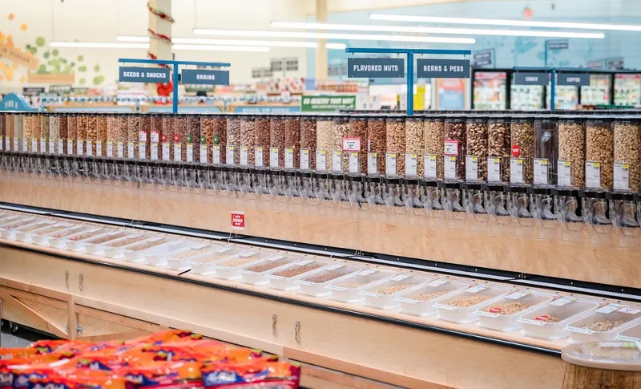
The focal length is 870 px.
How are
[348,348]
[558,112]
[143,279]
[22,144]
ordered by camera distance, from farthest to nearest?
1. [558,112]
2. [22,144]
3. [143,279]
4. [348,348]

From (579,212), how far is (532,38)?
18632 mm

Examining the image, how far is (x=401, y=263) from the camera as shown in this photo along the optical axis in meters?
5.00

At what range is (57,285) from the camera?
20.8ft

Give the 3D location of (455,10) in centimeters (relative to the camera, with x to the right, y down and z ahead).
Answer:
(340, -462, 2200)

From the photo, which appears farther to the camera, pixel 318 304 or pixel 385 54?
pixel 385 54

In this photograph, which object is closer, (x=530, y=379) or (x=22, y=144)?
(x=530, y=379)

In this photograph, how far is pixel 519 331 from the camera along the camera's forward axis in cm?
396

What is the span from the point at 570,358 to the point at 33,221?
5322mm

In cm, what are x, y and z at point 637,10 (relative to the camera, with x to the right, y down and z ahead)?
(737, -427, 2033)

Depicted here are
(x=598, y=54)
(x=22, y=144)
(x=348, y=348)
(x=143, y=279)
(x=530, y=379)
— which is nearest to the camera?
(x=530, y=379)

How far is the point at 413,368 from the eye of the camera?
4.27m

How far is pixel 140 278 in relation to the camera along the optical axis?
5656 mm

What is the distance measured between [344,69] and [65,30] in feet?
24.0

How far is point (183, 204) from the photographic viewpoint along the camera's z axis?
623 cm

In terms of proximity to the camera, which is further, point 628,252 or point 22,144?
point 22,144

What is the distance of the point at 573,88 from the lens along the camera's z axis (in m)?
17.0

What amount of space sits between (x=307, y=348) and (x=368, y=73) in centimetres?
180

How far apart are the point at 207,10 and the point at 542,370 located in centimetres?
2102

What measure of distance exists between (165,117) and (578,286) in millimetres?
3026

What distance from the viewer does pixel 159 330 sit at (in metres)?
5.44

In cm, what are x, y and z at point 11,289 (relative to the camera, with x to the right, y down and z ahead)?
(-238, 73, 672)

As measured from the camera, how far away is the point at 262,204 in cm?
564
